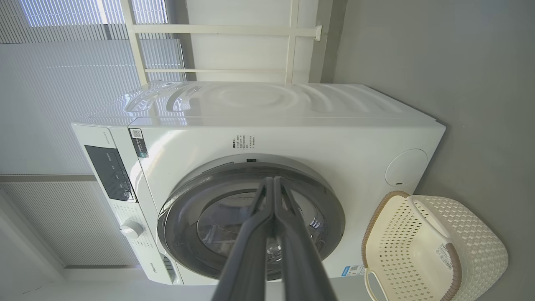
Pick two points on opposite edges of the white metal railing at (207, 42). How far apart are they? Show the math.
Physical size ≈ 68.8 cm
Endpoints: (129, 42), (295, 42)
Size in the image = 295 - 129 = 166 px
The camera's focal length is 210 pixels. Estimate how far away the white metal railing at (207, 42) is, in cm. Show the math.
Depth = focal length * physical size / size in the image = 210 * 68.8 / 166 = 87.0 cm
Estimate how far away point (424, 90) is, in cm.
49.2
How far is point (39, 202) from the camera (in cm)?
127.4
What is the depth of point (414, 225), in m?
0.505
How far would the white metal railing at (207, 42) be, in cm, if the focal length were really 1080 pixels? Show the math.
Depth = focal length * physical size / size in the image = 1080 * 68.8 / 166 = 447.6 cm
